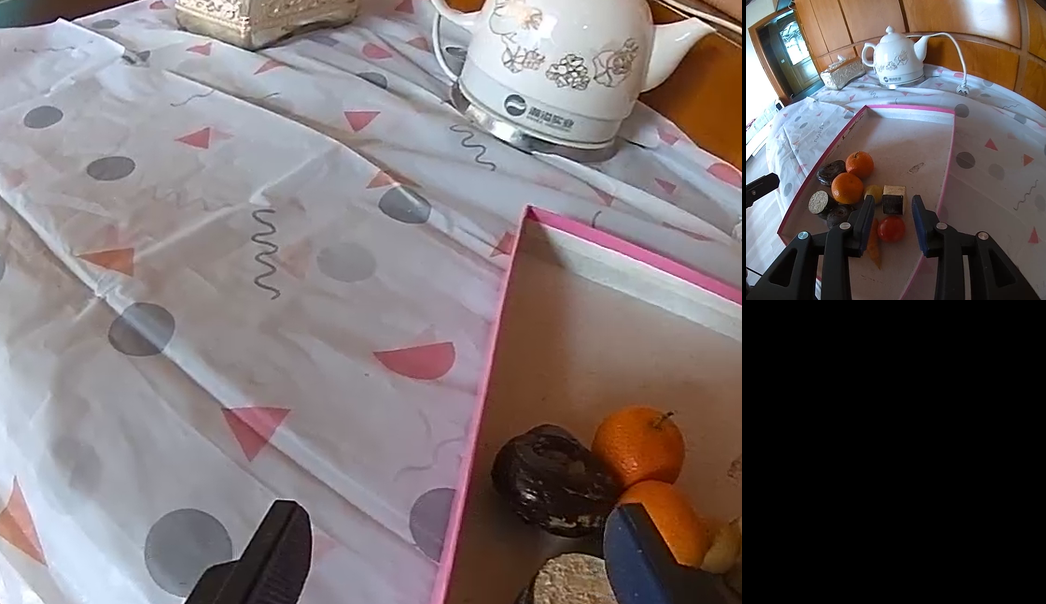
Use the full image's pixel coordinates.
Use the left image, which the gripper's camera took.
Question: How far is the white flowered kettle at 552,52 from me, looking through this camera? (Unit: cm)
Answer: ~38.4 centimeters

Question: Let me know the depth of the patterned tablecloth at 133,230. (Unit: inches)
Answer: ~11.1 inches

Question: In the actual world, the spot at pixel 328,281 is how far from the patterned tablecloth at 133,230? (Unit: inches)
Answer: ~4.3 inches

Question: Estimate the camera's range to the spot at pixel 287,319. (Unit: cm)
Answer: ~25.7 centimeters

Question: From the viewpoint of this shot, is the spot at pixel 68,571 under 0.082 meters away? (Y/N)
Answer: N

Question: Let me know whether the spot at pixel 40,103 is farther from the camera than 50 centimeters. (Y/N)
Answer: N

